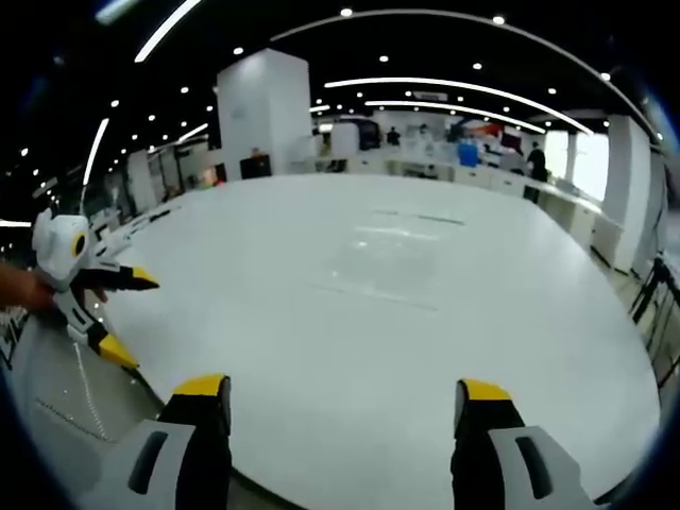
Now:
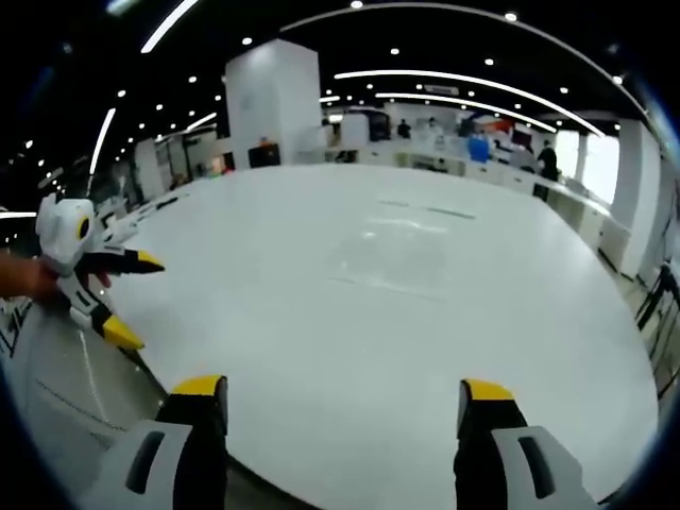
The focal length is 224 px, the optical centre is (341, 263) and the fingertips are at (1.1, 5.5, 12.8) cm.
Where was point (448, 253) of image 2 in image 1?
[440, 259]
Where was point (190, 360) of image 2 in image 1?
[185, 372]
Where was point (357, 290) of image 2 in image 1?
[349, 299]
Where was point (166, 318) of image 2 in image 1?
[160, 330]
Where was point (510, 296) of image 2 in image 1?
[502, 300]
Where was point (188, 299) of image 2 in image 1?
[182, 312]
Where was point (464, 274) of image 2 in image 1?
[456, 280]
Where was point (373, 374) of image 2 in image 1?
[366, 381]
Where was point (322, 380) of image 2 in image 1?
[316, 388]
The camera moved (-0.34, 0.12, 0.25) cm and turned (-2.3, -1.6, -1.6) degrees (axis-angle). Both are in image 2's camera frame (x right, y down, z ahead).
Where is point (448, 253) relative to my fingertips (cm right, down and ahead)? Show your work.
Match in image 1: (440, 259)
Lens distortion: small
Without the rotation = (440, 259) rotated by (2.3, 1.6, 1.6) degrees = (448, 253)
Disparity in x = 448 - 448 = 0 px, too small to triangulate
Depth by eye ≈ 30.5 cm
Right of the camera ≈ 15.9 cm
Down from the camera ≈ -1.5 cm
From the fingertips = (right, down, depth) - fingertips = (15.9, -1.5, 30.5) - (1.1, 5.5, 12.8) = (14.8, -7.0, 17.7) cm
If I closed now, would that point be between the fingertips? no
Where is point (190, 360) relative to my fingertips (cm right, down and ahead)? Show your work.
Match in image 1: (185, 372)
Lens distortion: too large to triangulate
Depth by eye ≈ 17.9 cm
Right of the camera ≈ -15.8 cm
Down from the camera ≈ 10.2 cm
From the fingertips = (right, down, depth) - fingertips = (-15.8, 10.2, 17.9) - (1.1, 5.5, 12.8) = (-16.9, 4.7, 5.1) cm
If I closed now, would that point be between the fingertips? no
